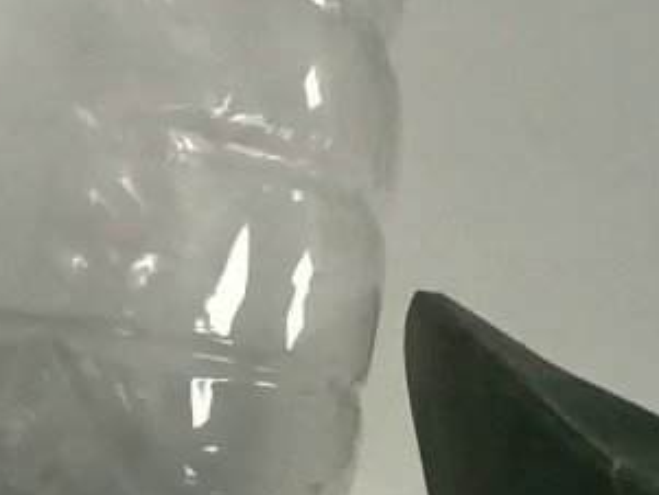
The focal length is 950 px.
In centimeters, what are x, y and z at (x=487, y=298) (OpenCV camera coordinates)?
(3.7, 1.2, 23.6)

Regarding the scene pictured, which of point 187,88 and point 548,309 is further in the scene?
point 548,309

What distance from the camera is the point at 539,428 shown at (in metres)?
0.095

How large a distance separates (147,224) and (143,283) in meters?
0.010

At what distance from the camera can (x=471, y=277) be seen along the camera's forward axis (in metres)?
0.234

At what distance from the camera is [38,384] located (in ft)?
0.461

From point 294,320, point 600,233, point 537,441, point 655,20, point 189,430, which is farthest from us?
point 655,20

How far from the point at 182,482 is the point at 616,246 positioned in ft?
0.533

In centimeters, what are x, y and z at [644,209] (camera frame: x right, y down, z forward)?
(8.7, -1.1, 28.1)

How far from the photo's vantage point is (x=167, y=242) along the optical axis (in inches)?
6.20

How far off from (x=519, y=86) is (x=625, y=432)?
0.178 meters

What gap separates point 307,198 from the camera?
18.1cm

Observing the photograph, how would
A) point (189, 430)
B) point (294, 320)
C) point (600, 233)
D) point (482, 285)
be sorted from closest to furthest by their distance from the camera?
point (189, 430), point (294, 320), point (482, 285), point (600, 233)

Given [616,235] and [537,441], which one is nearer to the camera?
[537,441]

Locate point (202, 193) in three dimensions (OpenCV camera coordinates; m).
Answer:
(-0.023, -0.009, 0.164)

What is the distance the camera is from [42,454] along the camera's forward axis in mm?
138

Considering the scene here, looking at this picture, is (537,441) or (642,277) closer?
(537,441)

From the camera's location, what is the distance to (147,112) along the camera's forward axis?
164 millimetres

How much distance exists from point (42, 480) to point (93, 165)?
0.052m

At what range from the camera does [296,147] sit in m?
0.183

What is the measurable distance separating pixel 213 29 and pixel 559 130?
0.121 metres

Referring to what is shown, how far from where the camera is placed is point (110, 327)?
0.485ft

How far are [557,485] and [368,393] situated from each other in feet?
0.389
